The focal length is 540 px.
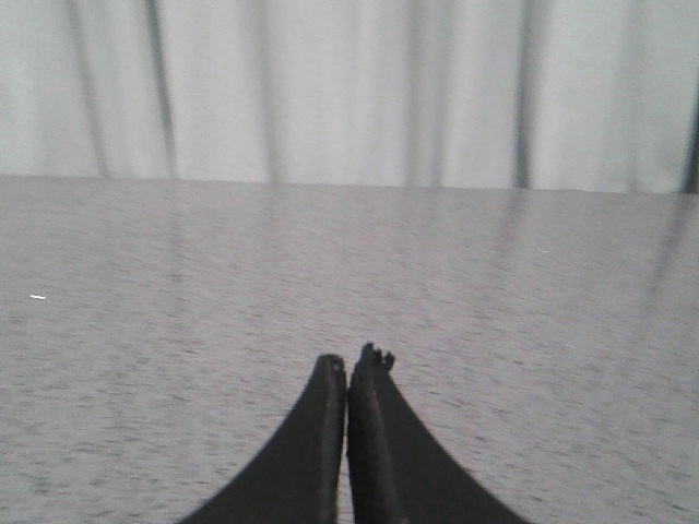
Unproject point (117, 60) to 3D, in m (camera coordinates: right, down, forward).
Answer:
(-0.226, -0.175, 0.527)

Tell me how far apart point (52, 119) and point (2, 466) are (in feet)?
1.38

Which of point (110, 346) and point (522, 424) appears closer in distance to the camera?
point (522, 424)

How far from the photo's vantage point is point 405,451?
7.7 cm

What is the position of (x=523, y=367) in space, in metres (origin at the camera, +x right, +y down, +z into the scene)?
(0.096, 0.071, 0.301)

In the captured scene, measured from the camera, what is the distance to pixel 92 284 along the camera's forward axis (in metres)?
0.35

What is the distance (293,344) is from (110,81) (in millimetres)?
377

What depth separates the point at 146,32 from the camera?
0.52 m

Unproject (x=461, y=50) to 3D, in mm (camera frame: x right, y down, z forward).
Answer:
(119, -203, 578)

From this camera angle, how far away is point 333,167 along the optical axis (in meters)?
0.61

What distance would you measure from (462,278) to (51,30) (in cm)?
43.9

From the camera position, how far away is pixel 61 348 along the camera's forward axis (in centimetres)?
28.6

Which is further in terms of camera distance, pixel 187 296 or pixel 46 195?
pixel 46 195

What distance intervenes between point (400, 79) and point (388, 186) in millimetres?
119

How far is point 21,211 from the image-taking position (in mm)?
466

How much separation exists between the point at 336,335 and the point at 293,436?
238 mm

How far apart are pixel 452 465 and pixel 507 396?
21.7cm

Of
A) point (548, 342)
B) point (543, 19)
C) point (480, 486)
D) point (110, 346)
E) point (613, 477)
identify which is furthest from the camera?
point (543, 19)

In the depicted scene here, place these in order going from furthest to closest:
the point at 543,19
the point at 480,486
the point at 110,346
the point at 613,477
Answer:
the point at 543,19 → the point at 110,346 → the point at 613,477 → the point at 480,486

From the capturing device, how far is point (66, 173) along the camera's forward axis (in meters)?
0.56

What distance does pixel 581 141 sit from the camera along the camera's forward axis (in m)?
0.64

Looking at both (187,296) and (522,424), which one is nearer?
(522,424)

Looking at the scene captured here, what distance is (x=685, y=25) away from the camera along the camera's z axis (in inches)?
25.19
